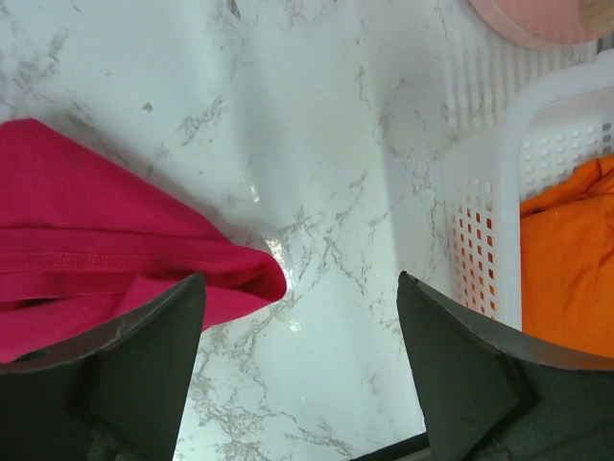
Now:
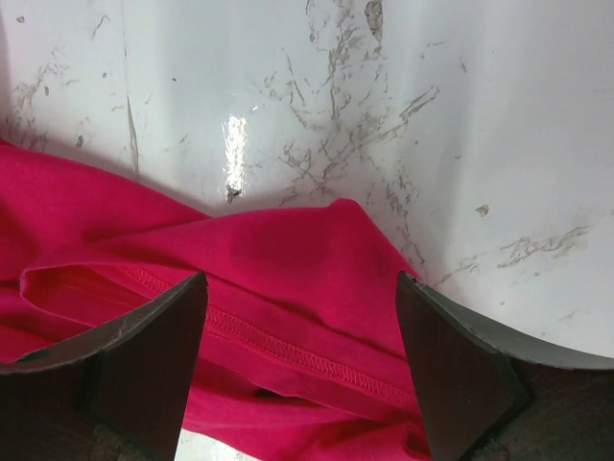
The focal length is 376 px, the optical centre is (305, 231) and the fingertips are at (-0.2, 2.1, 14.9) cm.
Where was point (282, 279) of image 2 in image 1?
out of view
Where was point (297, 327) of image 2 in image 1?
[32, 237]
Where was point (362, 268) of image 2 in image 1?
[56, 167]
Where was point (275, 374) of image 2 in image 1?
[25, 284]
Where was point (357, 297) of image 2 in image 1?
[67, 193]
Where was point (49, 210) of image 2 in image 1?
out of view
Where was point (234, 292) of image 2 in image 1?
out of view
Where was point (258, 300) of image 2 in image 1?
out of view
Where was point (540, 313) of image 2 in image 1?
[230, 170]
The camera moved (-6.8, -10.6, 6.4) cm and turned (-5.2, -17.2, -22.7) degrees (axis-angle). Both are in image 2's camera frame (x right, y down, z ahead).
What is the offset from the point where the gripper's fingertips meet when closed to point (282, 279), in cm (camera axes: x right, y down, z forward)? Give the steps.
In image 1: out of view, so can't triangulate
Depth by eye ≈ 17.0 cm
Right of the camera = (x - centre x) · depth / focal length = (282 - 305) · 17.0 / 376 = -1.0 cm
Down from the camera = (y - centre y) · depth / focal length = (279 - 231) · 17.0 / 376 = 2.2 cm
Offset = (right, down, depth) - fingertips = (-1.0, 2.2, 17.0) - (-0.2, 2.1, 14.9) = (-0.8, 0.1, 2.1) cm
Would closing now pinch that exact spot? maybe
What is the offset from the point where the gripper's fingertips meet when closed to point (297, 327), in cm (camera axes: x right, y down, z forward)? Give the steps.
In image 1: (32, 237)
Lens distortion: small
Without the rotation = (32, 237) rotated by (5.2, 17.2, 22.7) degrees = (194, 133)
Shift in y = 133 - 327 = -194 px
Pixels from centre = 133 - 231 = -98 px
Depth = (focal length · move down - pixels from centre · move ahead) / shift = (376 · (-10.6) - (-98) · 6.4) / (-194) = (-3985.6 - (-627.2)) / (-194) = -3358.4 / (-194) = 17.3 cm
Right of the camera = (x - centre x) · depth / focal length = (297 - 305) · 17.3 / 376 = -0.4 cm
Down from the camera = (y - centre y) · depth / focal length = (327 - 231) · 17.3 / 376 = 4.4 cm
Offset = (right, down, depth) - fingertips = (-0.4, 4.4, 17.3) - (-0.2, 2.1, 14.9) = (-0.2, 2.3, 2.4) cm
Would closing now pinch that exact spot? no
